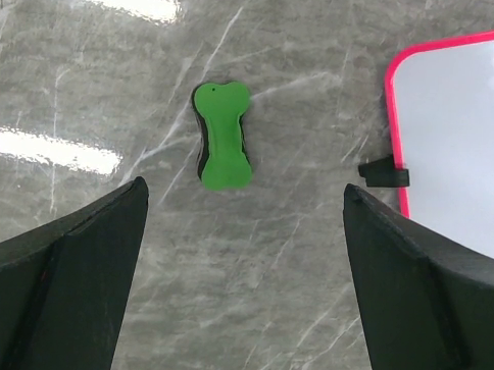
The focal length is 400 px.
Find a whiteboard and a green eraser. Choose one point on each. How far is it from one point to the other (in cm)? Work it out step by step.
Whiteboard: pixel (488, 106), depth ≈ 25.9 cm
Green eraser: pixel (219, 105), depth ≈ 26.5 cm
Offset in the image plane ≈ 17.6 cm
Depth offset = 26.5 - 25.9 = 0.6 cm
Distance = √(offset in the image plane² + depth offset²) = √(17.6² + 0.6²) = 17.6 cm
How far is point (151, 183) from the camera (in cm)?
28.7
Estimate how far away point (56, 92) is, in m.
0.261
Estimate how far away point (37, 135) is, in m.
0.264
